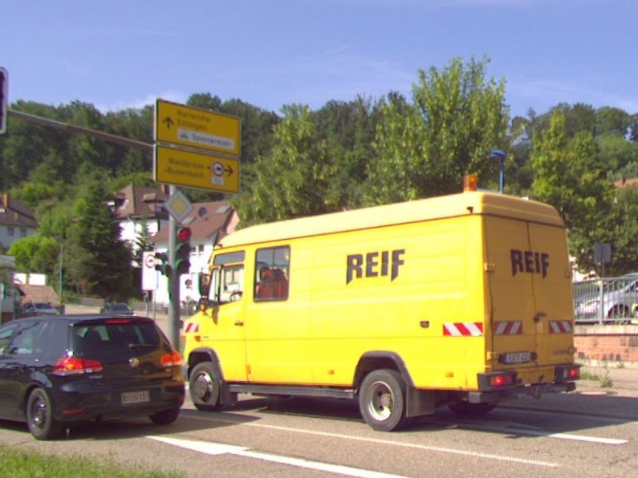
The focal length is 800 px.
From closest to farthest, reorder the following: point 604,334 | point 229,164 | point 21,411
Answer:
point 21,411
point 604,334
point 229,164

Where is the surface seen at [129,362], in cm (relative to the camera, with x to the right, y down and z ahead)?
(-222, 146, 1016)

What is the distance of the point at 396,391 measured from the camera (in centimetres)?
935

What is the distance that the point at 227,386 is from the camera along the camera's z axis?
477 inches

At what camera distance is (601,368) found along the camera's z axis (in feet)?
43.7

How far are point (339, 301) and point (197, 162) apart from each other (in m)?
11.1

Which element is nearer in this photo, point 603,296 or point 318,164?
point 603,296

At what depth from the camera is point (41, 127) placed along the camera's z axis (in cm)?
1870

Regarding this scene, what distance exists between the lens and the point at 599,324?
16.7m

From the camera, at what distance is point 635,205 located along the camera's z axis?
1936 inches

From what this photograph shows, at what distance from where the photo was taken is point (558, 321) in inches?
375

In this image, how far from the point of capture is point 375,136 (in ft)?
76.3

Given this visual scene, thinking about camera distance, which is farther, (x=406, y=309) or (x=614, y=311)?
(x=614, y=311)

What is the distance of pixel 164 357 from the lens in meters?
10.5

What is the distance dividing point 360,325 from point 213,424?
8.46ft

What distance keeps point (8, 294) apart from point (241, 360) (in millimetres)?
51811

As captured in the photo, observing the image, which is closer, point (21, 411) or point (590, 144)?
point (21, 411)

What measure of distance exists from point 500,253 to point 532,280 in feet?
2.30

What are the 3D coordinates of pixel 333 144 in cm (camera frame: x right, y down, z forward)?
(70, -374, 3368)

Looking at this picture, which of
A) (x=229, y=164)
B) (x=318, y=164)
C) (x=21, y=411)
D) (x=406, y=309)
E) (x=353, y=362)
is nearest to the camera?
(x=406, y=309)

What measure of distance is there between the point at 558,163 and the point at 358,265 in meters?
17.1

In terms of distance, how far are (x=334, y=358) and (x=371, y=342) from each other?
691 millimetres

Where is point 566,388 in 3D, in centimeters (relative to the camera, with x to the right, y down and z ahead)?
(313, 185, 976)
